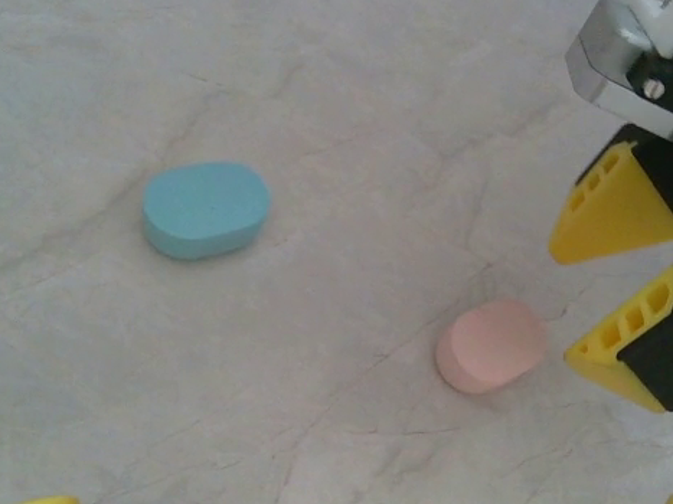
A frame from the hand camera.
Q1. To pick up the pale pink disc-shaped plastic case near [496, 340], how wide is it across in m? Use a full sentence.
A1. The pale pink disc-shaped plastic case near [496, 340] is roughly 0.040 m across.

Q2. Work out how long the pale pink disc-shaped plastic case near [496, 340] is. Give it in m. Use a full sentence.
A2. The longest measurement of the pale pink disc-shaped plastic case near [496, 340] is around 0.061 m.

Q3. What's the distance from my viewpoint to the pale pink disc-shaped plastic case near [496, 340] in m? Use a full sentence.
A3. From the viewpoint of this photo, the pale pink disc-shaped plastic case near [496, 340] is 0.284 m away.

